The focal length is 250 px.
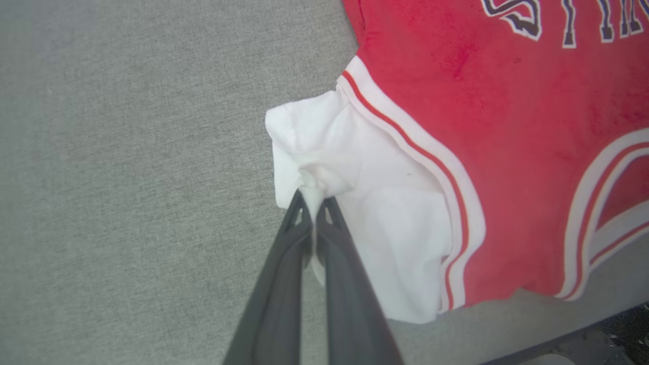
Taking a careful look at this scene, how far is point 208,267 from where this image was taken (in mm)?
143

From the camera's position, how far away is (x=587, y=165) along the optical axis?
0.140 m

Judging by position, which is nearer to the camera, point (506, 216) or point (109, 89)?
point (506, 216)

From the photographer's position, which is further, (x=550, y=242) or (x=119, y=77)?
(x=119, y=77)

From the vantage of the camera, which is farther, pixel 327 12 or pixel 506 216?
pixel 327 12

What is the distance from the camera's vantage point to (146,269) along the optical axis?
143 millimetres

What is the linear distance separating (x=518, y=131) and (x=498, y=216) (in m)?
0.052

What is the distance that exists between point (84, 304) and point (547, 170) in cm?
28.5

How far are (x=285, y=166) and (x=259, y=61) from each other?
7.3 centimetres

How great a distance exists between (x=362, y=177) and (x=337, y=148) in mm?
21

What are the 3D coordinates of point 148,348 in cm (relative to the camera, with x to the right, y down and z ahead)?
(-10.3, 10.2, 14.1)

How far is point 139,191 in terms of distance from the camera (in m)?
0.149

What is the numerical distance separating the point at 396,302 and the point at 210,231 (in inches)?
4.44

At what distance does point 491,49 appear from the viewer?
0.147 m

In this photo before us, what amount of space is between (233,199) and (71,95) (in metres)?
0.141

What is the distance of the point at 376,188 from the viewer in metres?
0.139

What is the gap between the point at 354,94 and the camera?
0.145m

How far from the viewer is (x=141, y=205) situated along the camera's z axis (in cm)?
14.7

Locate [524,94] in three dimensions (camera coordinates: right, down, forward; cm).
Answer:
(11.9, -4.8, 14.3)

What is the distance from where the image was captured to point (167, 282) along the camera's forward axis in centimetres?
14.3

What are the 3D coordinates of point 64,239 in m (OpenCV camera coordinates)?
(-0.161, 0.040, 0.147)
